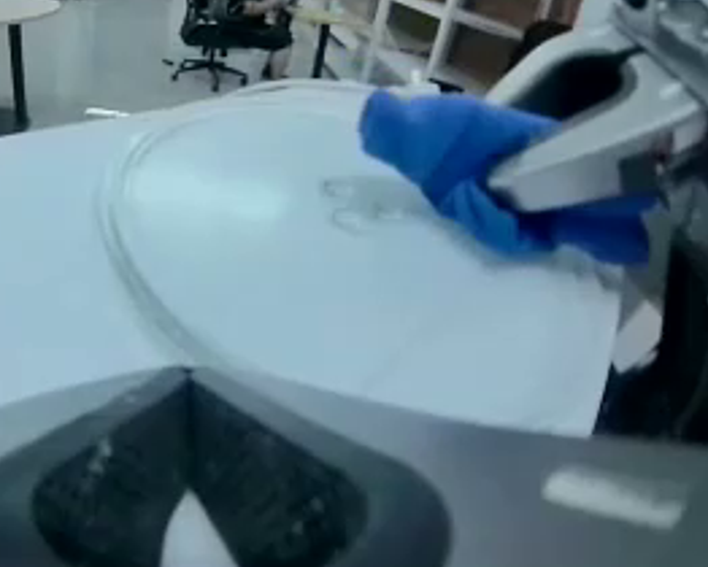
- Is point (339, 333) less than 10 cm from the camera? Reply YES or NO.
- NO.
- Is point (152, 225) less than 30 cm from the camera? Reply YES or NO.
- YES.
- Is point (431, 276) less than 50 cm from the camera? Reply YES or NO.
- YES.
- Is point (20, 371) less than 5 cm from the camera? Reply YES or NO.
- NO.
